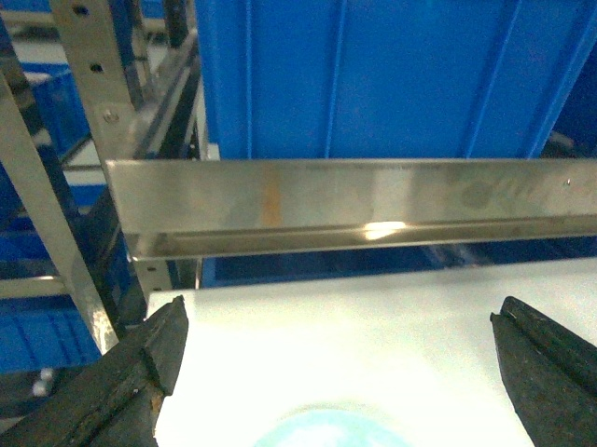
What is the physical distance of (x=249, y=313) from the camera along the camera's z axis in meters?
0.414

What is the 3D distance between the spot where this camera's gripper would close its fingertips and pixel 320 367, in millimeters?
295

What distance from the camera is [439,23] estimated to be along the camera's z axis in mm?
282

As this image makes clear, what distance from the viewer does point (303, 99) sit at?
29.7cm

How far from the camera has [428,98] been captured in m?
0.315

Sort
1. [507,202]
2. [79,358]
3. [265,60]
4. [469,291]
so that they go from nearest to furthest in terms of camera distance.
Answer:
[265,60] → [507,202] → [469,291] → [79,358]

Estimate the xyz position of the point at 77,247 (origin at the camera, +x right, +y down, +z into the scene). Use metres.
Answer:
(-0.290, 0.019, 0.470)

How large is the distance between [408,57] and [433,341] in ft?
0.951

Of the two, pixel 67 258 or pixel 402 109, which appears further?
pixel 67 258

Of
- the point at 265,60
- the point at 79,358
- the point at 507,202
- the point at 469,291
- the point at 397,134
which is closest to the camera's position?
the point at 265,60

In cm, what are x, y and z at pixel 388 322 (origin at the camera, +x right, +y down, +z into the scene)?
(9.2, 10.3, 42.2)

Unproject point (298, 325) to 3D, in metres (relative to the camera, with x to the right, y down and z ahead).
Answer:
(-0.009, 0.102, 0.408)

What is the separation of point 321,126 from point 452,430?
11.69 inches

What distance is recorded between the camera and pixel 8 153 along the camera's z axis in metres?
0.367

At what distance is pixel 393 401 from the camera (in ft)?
1.160

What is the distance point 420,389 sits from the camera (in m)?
0.365

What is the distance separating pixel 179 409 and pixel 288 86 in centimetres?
29.2

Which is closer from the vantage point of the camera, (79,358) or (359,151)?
(359,151)

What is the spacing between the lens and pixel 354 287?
1.502ft

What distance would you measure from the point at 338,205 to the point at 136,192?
0.574 ft

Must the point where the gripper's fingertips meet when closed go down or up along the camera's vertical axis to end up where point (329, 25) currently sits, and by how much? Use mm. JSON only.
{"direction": "up", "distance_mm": 173}

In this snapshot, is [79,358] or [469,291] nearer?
[469,291]

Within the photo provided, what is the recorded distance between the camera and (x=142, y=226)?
0.327 metres

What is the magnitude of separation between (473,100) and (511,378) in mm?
291

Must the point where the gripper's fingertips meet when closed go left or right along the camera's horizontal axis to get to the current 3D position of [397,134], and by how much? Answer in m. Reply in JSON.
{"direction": "right", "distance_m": 0.071}

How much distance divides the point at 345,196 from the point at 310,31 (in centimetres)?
14.0

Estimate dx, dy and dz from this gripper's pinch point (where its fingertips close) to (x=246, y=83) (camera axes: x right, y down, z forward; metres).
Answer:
(-0.055, -0.136, 0.182)
